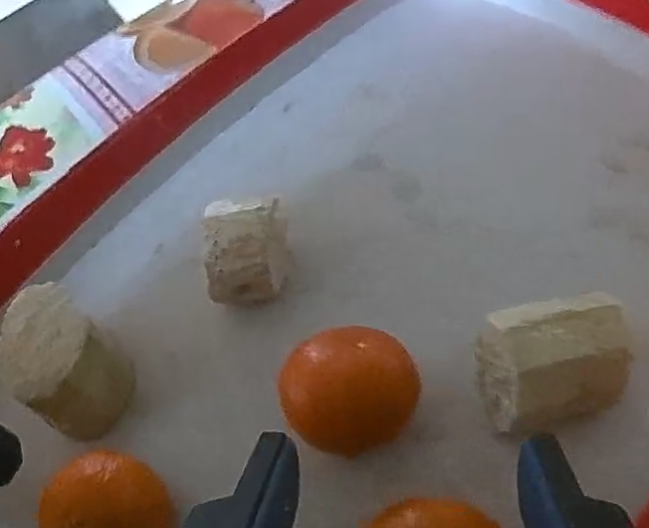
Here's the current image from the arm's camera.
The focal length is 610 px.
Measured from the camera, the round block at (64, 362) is 15 cm away.
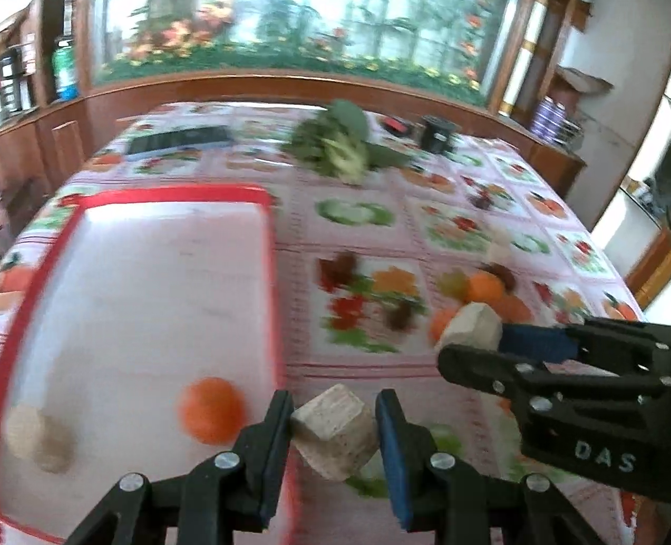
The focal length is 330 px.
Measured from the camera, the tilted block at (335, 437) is 9 cm away.
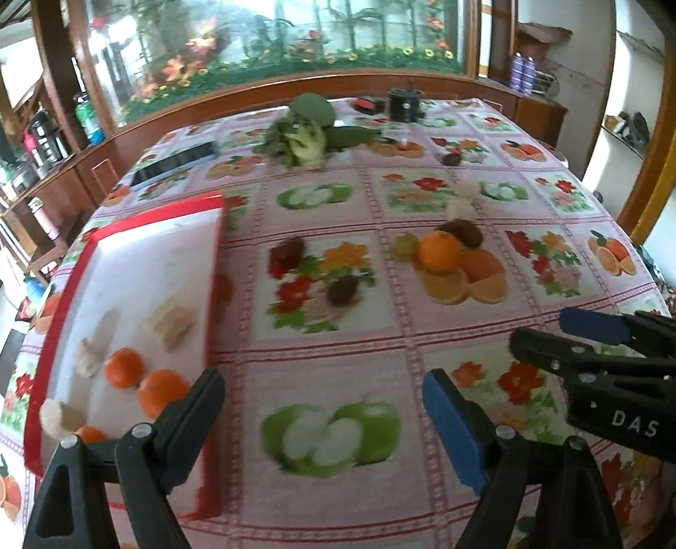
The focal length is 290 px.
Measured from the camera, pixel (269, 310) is 22 cm away.
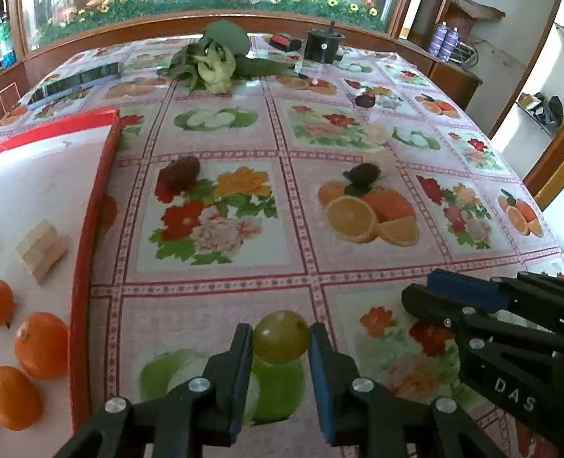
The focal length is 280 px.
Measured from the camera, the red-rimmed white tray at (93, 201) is 15 cm away.
